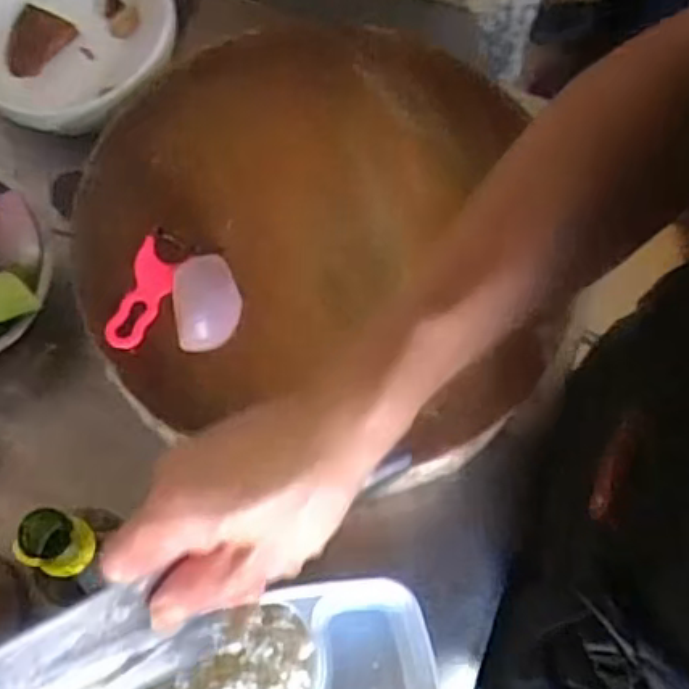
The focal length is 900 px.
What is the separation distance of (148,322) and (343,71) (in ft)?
0.880

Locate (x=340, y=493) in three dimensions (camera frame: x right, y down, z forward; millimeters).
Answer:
(-2, 64, 384)

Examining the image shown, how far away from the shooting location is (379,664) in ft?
2.236

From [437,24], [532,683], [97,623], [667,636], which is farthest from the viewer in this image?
[437,24]

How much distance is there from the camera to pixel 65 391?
76.3 centimetres

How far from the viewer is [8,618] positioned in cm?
60.8

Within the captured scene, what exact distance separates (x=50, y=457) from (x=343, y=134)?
1.188ft

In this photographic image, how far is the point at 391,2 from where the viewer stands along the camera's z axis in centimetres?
131.0

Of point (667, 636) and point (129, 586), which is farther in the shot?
point (667, 636)

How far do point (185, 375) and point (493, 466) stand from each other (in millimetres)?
257

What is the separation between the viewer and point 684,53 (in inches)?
16.78

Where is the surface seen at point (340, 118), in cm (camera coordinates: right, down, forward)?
(-0.4, -18.4, 74.5)

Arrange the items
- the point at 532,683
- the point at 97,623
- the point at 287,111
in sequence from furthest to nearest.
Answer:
the point at 287,111 → the point at 532,683 → the point at 97,623

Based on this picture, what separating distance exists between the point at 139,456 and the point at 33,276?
0.176 metres

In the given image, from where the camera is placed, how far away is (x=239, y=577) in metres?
0.386

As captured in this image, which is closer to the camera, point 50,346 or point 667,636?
point 667,636

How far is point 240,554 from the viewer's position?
379mm

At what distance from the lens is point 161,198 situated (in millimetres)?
701

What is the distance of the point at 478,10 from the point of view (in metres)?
1.265

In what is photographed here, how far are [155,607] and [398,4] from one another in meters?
1.093

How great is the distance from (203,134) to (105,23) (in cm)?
21.4

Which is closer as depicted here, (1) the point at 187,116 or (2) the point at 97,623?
(2) the point at 97,623

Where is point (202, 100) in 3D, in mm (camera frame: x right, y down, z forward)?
(-116, -198, 739)
